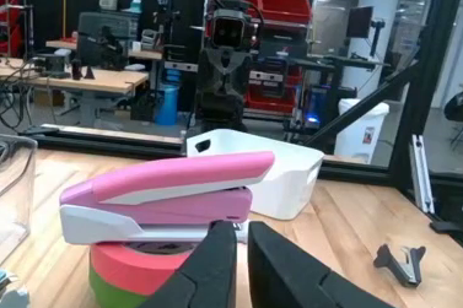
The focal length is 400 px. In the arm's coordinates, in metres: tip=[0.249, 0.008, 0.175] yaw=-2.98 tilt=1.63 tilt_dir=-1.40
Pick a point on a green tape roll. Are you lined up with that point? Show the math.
Green tape roll: at (118, 300)
Going straight down, the gripper lands: below the picture
Offset right in the picture ≈ -0.064 m
Offset up in the picture ≈ 0.177 m
Picture right, in the arm's axes = (cos(yaw), sin(yaw)) = (cos(-2.98), sin(-2.98)) = (-0.987, -0.161)
Picture up, in the arm's axes = (-sin(yaw), cos(yaw)) = (0.161, -0.987)
Move = offset right × picture right + offset up × picture up = -0.064 × (-0.987, -0.161) + 0.177 × (0.161, -0.987) = (0.092, -0.164) m
New position = tip + move = (0.249, 0.008) + (0.092, -0.164) = (0.341, -0.156) m
Distance to move = √(0.092² + (-0.164)²) = 0.188 m
Lined up (within 0.02 m)? 0.188 ≥ 0.02, so no
